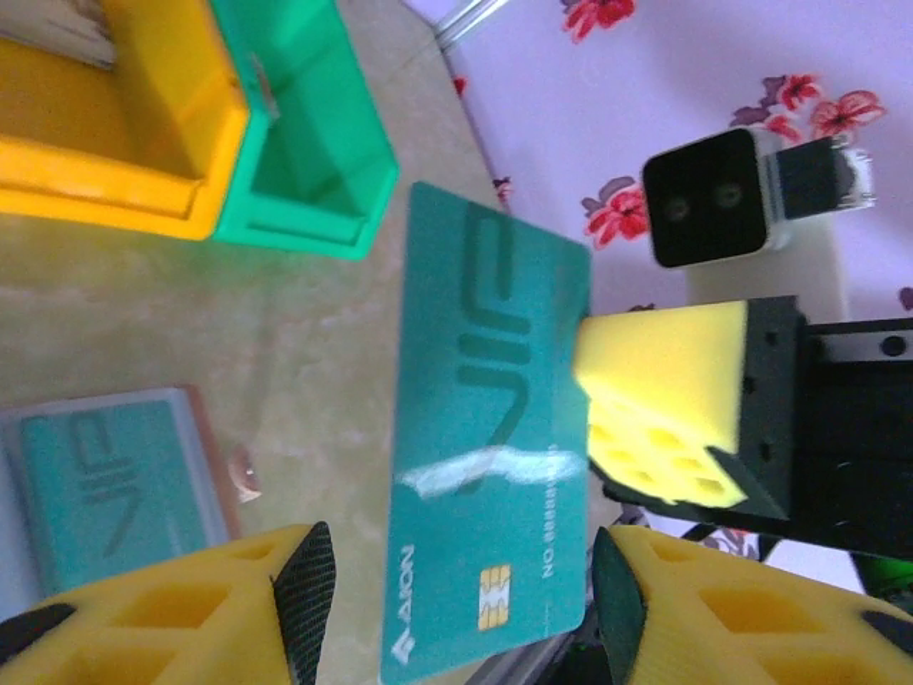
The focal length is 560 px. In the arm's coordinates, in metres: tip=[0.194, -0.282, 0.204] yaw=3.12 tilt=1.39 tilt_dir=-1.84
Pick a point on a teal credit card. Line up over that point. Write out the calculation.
Teal credit card: pixel (487, 545)
Where the gripper would land: (438, 525)
Offset right in the picture ~ 0.012 m
Offset up in the picture ~ 0.000 m
Picture right, in the arm's axes = (cos(yaw), sin(yaw)) = (cos(3.12), sin(3.12)) = (-1.000, 0.022)
Picture up, in the arm's axes = (-sin(yaw), cos(yaw)) = (-0.022, -1.000)
Move = offset right * picture right + offset up * picture up = 0.012 * (-1.000, 0.022) + 0.000 * (-0.022, -1.000) = (-0.012, 0.000) m
Goal = tip + move = (0.194, -0.282) + (-0.012, 0.000) = (0.182, -0.282) m
Length of the move = sqrt((-0.012)**2 + 0.000**2) = 0.012 m
Lined up before moving (within 0.02 m)? 0.012 < 0.02, so yes
